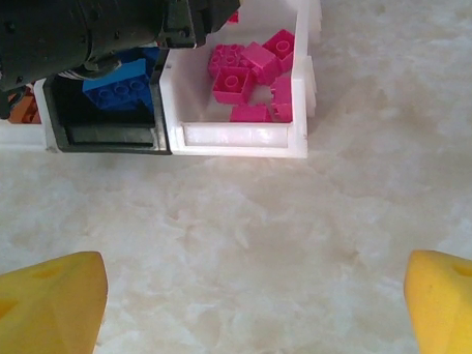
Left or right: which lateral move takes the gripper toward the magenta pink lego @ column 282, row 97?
right
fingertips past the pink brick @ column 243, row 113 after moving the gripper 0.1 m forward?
no
